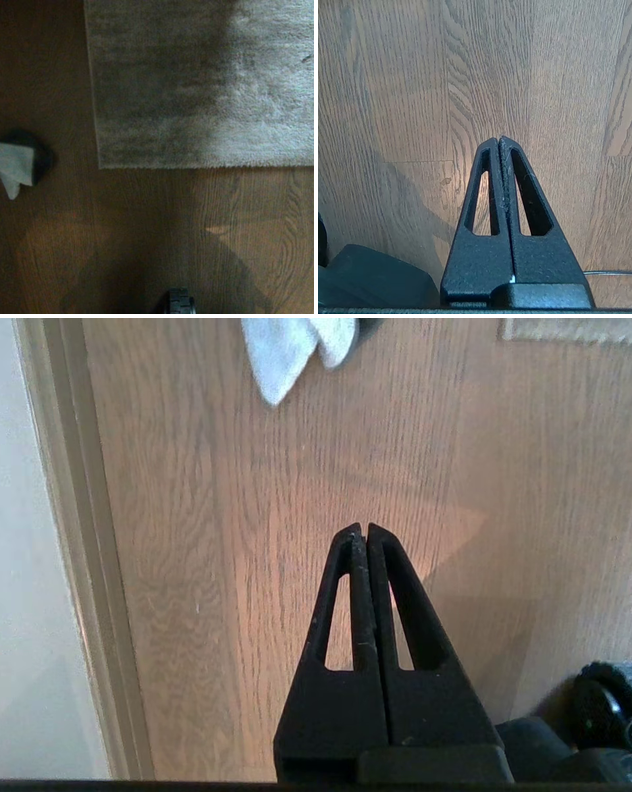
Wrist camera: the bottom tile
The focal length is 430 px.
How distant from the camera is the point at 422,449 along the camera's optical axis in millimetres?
447

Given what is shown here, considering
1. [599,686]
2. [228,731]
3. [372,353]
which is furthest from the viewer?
[228,731]

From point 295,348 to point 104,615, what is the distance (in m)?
0.342

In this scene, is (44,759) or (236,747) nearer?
(44,759)

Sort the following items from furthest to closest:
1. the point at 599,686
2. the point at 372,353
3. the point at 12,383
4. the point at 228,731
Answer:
the point at 228,731, the point at 599,686, the point at 372,353, the point at 12,383

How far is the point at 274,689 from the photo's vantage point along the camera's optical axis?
1.861ft

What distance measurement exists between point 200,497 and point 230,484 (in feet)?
0.116

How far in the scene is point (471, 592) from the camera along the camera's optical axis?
1.656 feet

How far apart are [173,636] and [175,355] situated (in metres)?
0.321

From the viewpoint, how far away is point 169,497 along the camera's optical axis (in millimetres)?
473

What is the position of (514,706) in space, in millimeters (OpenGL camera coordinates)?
(264, -203, -561)

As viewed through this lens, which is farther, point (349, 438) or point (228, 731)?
point (228, 731)

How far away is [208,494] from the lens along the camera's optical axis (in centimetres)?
47.2

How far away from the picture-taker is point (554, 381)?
416mm

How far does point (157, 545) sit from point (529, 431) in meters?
0.420

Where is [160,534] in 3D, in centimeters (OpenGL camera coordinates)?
(-17.5, 2.2, -49.0)

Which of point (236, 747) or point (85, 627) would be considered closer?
point (85, 627)

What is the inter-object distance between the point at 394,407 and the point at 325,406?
2.69 inches

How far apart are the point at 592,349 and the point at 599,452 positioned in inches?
3.99

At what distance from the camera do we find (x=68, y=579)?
0.433m

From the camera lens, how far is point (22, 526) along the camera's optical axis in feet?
1.213

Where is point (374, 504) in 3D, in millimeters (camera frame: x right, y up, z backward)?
(64, 55, -471)

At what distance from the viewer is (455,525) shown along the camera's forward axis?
476 mm
